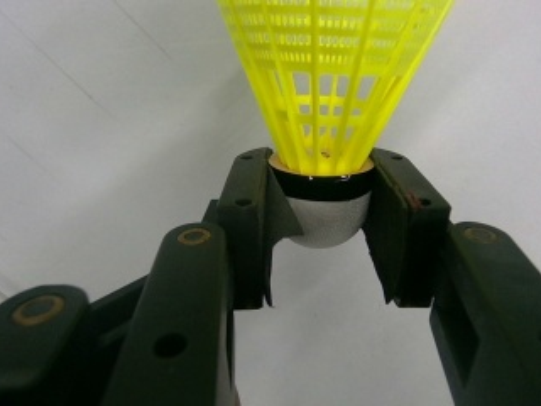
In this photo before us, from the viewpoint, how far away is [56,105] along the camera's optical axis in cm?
13.4

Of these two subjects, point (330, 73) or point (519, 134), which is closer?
point (330, 73)

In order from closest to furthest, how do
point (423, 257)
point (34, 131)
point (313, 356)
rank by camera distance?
point (423, 257) → point (34, 131) → point (313, 356)

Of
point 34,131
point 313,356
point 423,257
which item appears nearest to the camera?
point 423,257

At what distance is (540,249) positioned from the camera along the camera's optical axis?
0.517 feet

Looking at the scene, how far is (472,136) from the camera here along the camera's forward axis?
14.8cm

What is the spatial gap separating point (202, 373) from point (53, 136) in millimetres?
120

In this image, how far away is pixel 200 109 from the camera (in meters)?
0.138

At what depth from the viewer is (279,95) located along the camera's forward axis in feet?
0.288

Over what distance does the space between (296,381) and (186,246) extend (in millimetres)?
111

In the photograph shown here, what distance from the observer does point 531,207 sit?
0.506 ft

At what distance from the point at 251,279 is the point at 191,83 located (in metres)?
0.086

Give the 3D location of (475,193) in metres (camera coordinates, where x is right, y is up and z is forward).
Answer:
(0.089, 0.004, 0.151)

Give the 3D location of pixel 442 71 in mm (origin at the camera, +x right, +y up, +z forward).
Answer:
(70, 53, 143)

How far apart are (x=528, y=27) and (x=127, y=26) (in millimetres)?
158

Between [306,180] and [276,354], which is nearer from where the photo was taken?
[306,180]

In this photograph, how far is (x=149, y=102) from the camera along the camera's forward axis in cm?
13.6

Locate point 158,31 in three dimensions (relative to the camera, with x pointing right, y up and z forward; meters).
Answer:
(-0.040, 0.061, 0.133)

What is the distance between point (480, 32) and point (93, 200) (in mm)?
165

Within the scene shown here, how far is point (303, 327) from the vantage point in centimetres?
15.3

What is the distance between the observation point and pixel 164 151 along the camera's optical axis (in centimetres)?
13.9

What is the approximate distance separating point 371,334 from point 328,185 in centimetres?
9.4
